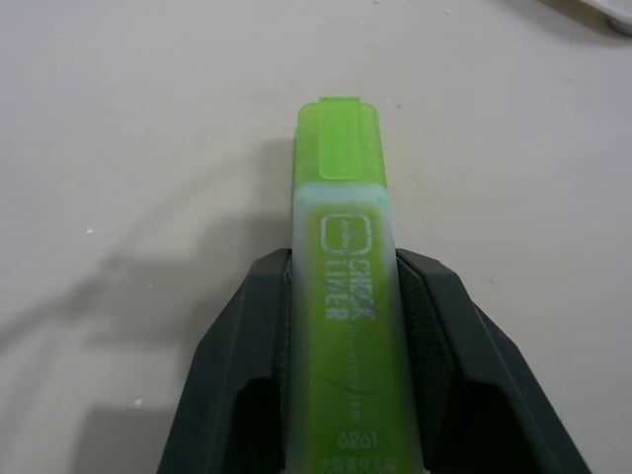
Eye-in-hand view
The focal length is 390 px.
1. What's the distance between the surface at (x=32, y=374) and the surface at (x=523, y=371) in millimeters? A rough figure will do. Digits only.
109
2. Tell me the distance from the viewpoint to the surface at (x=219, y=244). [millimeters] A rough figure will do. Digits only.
112
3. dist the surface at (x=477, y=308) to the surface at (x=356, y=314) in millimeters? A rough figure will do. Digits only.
23
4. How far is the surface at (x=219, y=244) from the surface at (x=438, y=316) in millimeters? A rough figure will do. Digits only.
67
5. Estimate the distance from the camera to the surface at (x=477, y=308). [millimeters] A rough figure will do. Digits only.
69
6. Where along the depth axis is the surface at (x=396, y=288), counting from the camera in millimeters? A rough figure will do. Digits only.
84
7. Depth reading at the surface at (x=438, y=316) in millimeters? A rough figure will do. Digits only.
66
